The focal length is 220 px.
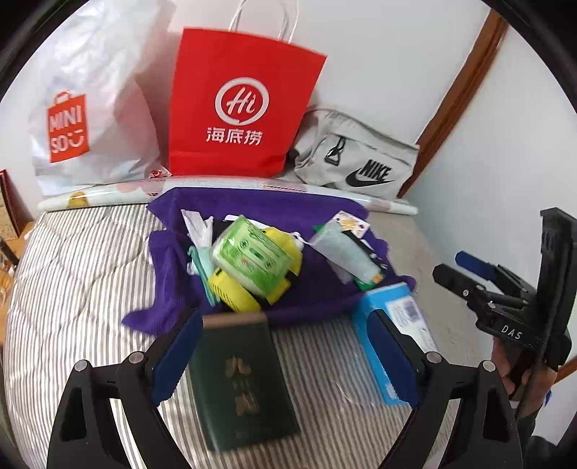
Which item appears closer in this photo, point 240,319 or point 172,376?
point 172,376

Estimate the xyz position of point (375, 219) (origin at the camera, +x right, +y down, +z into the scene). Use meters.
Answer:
(0.215, -0.073, 0.491)

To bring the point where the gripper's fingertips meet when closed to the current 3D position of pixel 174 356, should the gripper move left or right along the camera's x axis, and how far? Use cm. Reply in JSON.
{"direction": "left", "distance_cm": 4.5}

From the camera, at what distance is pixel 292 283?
29.1cm

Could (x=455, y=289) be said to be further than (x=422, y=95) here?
No

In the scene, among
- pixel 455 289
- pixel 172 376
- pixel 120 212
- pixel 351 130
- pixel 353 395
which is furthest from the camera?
pixel 351 130

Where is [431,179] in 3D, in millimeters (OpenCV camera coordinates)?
(499, -240, 607)

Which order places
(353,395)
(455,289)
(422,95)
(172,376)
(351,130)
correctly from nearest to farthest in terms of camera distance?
(172,376), (455,289), (353,395), (351,130), (422,95)

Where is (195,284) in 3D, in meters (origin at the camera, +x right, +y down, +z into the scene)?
(-0.107, 0.040, 0.249)

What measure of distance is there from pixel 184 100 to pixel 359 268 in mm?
367

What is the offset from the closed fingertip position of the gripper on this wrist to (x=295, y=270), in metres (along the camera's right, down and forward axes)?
(0.013, -0.010, 0.140)

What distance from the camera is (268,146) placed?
0.375m

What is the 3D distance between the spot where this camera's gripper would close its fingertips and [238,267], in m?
0.096

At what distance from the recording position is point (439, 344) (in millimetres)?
322

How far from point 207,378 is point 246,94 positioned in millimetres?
369

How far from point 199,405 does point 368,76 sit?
64.8 centimetres

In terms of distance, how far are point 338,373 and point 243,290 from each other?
159 mm

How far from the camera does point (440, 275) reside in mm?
160

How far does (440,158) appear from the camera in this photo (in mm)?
556

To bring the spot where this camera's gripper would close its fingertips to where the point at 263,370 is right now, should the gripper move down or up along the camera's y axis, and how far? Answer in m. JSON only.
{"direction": "down", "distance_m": 0.065}

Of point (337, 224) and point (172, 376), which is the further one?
point (337, 224)

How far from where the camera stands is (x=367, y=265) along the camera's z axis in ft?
1.016

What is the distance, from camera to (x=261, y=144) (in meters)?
0.368

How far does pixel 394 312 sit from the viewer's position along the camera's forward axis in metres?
0.253

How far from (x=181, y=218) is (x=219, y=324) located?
6.28 inches

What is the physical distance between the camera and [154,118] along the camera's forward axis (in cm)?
28.6

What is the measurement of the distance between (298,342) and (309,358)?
2.4cm
